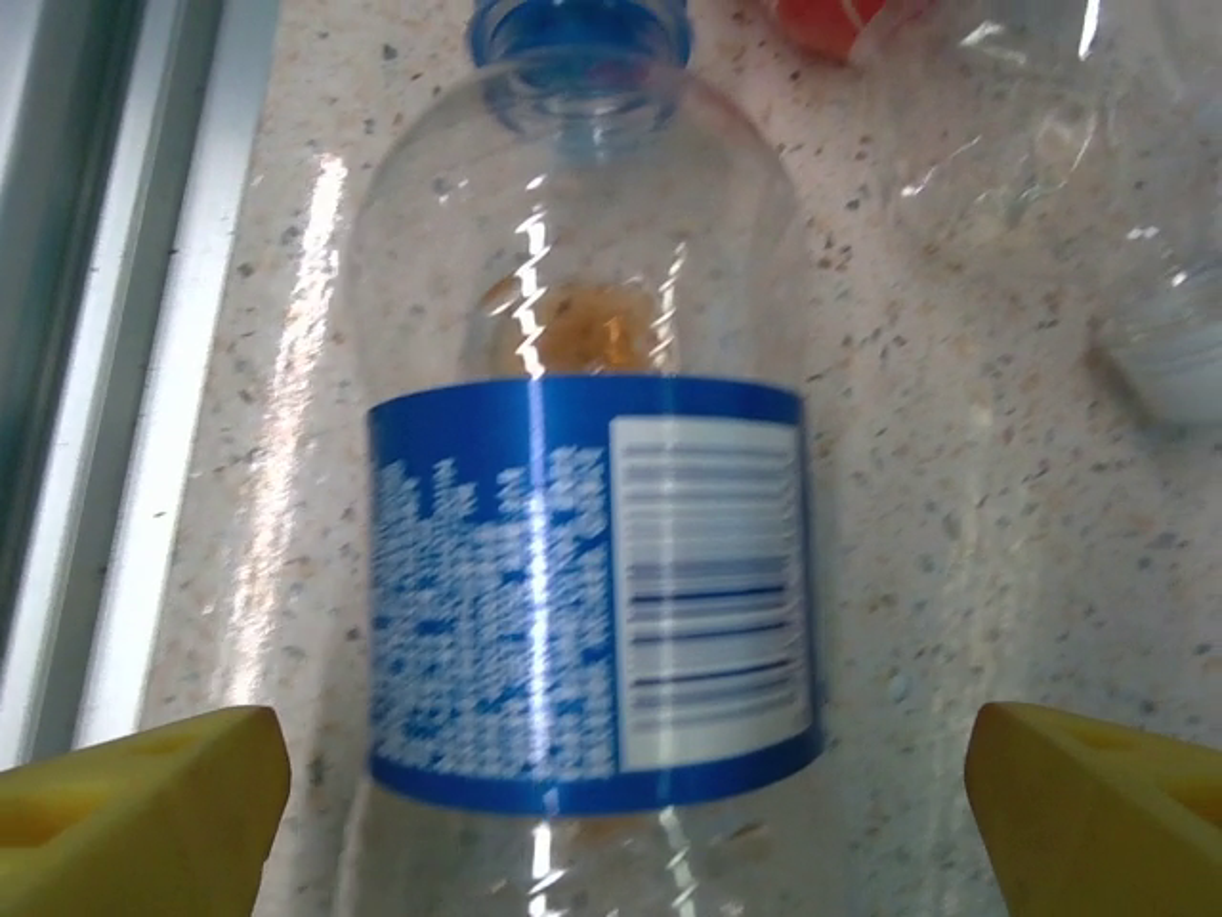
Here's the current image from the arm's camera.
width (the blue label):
1.8 inches
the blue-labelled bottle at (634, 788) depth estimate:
2.7 inches
